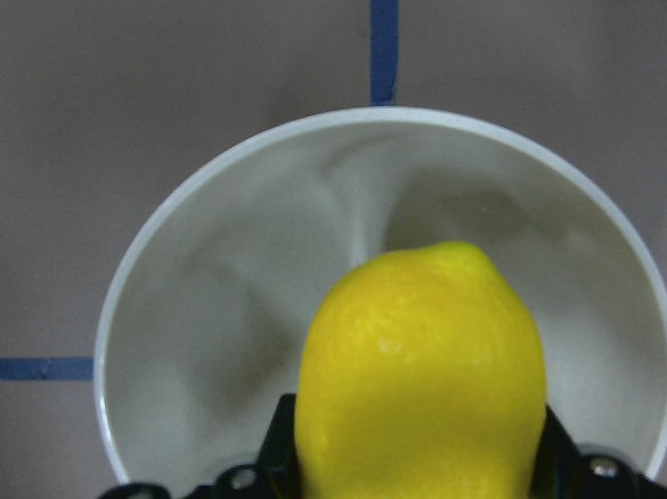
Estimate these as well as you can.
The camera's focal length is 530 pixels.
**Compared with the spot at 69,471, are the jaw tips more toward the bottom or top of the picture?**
top

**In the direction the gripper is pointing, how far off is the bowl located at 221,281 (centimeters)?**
2.2 centimeters

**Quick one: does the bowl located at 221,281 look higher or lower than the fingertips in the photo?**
higher

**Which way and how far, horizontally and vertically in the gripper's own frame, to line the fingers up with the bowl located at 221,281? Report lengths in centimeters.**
left: 6.1 centimeters / up: 3.7 centimeters

